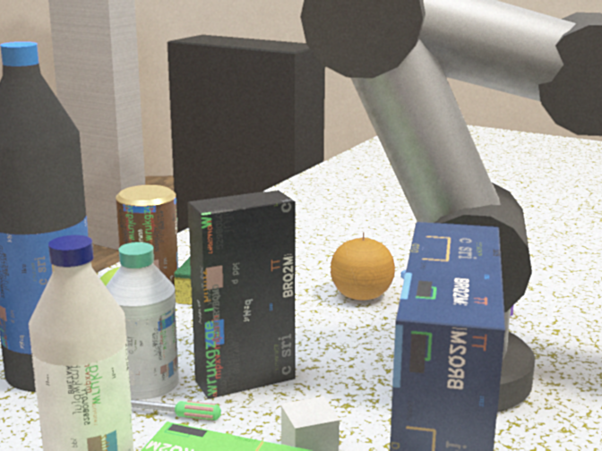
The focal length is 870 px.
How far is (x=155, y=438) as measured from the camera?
669 millimetres

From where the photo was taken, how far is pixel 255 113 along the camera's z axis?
2.258 meters

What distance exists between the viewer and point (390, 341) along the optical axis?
899mm

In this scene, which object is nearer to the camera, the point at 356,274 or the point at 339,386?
the point at 339,386

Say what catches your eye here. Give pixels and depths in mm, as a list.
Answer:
- bottle [26, 197]: 736 mm
- block [310, 425]: 683 mm
- box [243, 291]: 768 mm
- screwdriver [184, 409]: 753 mm

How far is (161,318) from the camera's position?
2.530ft

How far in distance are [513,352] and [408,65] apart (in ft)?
0.947

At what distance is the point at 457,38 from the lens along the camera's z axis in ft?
2.338

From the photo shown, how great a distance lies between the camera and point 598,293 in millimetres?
1017

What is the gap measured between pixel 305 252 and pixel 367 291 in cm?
18.6

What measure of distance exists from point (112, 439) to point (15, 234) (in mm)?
214

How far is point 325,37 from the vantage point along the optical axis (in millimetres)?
689

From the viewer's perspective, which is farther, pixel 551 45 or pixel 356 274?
pixel 356 274

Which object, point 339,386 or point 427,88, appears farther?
point 339,386

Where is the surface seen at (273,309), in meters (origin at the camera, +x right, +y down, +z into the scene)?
(-0.025, 0.076, 0.788)

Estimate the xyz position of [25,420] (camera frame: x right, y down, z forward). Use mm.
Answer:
(-240, 170, 755)

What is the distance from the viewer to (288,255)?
2.549ft

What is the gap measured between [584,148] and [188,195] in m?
1.173
